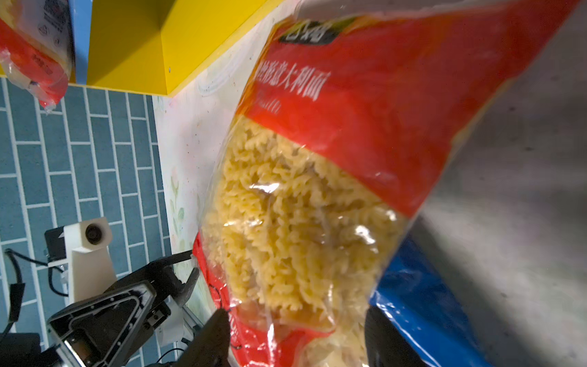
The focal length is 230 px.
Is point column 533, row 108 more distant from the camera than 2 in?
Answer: Yes
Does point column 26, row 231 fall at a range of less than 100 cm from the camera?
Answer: Yes
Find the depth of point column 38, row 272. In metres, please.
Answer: Depth: 0.494 m.
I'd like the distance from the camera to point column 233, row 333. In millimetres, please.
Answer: Its depth is about 137 mm.
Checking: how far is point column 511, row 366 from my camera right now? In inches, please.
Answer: Close to 4.7 in.
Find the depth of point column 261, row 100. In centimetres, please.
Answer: It's about 14.2 cm away.
